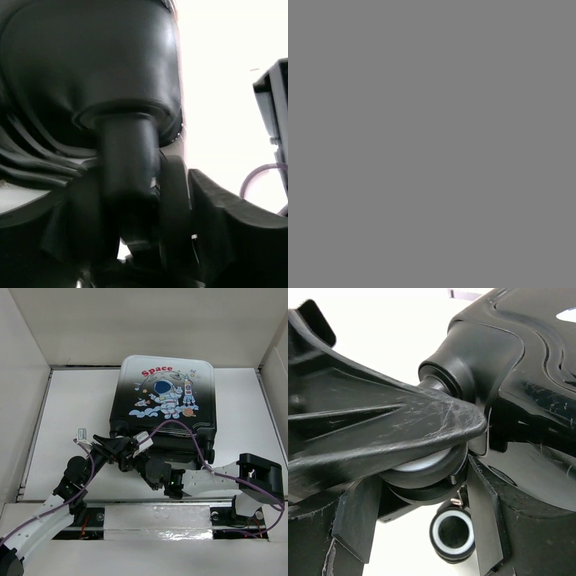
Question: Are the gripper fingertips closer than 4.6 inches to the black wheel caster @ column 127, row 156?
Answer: yes

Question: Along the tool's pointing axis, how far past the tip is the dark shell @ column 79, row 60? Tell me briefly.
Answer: The dark shell @ column 79, row 60: 0.3 inches.

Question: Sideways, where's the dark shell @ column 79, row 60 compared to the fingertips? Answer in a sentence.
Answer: I'd say 1.0 inches left.

